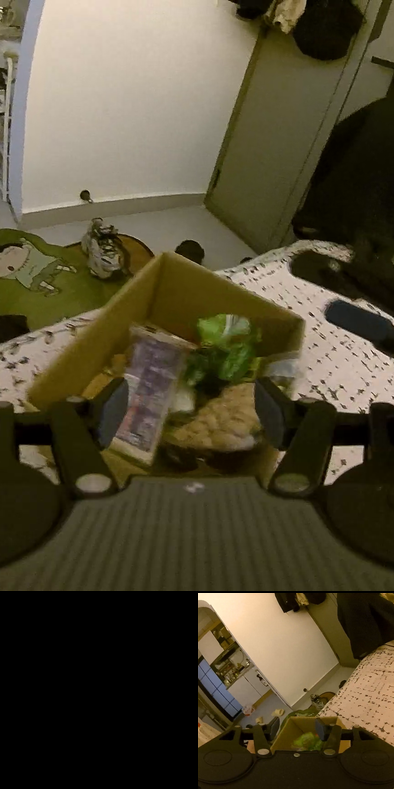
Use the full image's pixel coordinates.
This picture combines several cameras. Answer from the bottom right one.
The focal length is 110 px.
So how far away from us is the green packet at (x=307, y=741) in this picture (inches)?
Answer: 9.1
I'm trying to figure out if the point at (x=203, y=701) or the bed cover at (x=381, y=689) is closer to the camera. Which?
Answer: bed cover at (x=381, y=689)
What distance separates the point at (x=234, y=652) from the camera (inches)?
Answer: 94.2
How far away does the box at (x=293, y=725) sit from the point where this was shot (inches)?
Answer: 12.5
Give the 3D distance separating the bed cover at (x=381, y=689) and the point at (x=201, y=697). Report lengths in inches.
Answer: 127.6
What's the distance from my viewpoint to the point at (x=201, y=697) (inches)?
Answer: 82.6
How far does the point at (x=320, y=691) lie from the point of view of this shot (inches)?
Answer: 53.9
